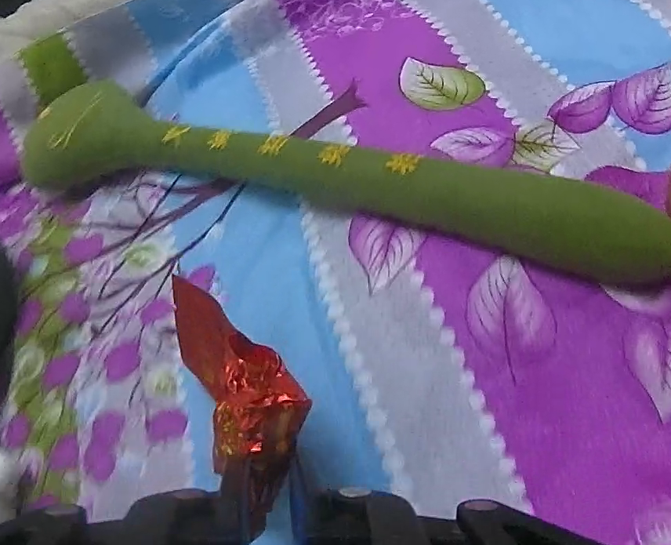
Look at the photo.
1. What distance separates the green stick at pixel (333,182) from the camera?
Close to 26.5cm.
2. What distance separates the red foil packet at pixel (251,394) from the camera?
Close to 14.6cm.
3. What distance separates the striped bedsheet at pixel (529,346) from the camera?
Close to 20.8cm.
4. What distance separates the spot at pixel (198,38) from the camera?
Close to 40.5cm.
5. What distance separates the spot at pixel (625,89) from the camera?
Close to 25.1cm.
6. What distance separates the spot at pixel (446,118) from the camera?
Close to 28.7cm.
